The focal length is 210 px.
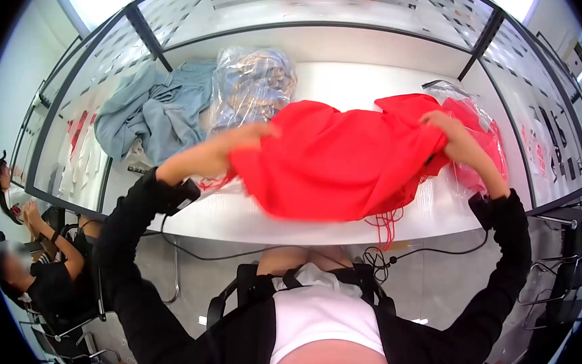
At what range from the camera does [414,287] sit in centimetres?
95.5

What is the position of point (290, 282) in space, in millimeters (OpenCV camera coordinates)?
(-1, 238, 454)

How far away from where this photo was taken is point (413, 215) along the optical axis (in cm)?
40.7

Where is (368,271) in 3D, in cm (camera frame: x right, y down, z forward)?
(24.8, 29.1, 59.2)

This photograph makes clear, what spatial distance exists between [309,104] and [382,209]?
0.903 ft

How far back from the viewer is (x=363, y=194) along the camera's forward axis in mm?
308

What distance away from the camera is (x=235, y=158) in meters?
0.259

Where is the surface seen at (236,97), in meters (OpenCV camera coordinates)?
(-0.127, -0.194, 0.443)

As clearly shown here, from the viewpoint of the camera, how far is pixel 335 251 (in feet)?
1.940

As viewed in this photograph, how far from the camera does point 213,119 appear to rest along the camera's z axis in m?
0.448

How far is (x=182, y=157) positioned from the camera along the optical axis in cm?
25.4

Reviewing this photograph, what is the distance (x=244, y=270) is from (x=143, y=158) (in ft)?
1.503

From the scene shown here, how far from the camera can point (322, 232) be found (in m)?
0.406

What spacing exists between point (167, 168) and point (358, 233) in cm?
36.8

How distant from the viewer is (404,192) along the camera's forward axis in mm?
375

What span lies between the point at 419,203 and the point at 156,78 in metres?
0.727

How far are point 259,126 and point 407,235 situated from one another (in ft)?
1.234
